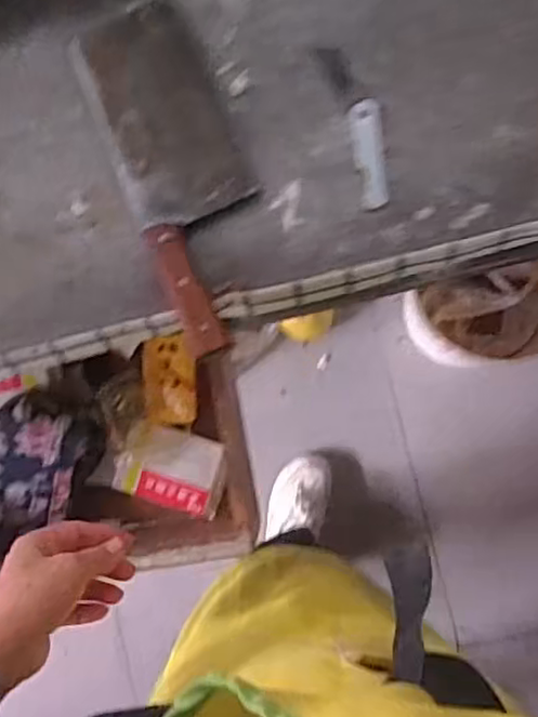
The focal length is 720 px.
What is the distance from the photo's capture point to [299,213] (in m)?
0.58

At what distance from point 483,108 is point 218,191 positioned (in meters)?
0.22

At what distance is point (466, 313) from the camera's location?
1144 millimetres

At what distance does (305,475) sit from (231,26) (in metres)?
0.87

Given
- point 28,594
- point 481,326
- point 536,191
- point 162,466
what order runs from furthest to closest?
point 481,326 > point 162,466 > point 536,191 > point 28,594

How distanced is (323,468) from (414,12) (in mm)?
865

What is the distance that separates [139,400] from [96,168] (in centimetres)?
24.5

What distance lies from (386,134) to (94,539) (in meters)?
0.40

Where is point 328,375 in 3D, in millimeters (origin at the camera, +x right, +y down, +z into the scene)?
(112, 34, 1383)

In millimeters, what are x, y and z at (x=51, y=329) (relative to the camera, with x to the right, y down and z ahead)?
(-178, -24, 579)

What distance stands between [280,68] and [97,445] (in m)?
0.39

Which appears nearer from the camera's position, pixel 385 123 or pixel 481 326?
pixel 385 123

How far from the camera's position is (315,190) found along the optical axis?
57.8 centimetres

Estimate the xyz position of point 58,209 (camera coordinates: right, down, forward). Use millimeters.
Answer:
(-174, -124, 589)

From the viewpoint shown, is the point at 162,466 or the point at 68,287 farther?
the point at 162,466

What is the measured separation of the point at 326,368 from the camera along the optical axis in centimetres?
138.2

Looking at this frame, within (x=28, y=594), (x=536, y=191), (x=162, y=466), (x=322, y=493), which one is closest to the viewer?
(x=28, y=594)

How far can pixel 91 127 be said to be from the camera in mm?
591

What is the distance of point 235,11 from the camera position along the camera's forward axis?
60.3 cm

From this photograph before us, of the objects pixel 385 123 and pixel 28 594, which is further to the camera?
pixel 385 123

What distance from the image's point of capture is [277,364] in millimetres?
1373

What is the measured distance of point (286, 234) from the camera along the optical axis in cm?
57.6

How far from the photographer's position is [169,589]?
140.4 cm
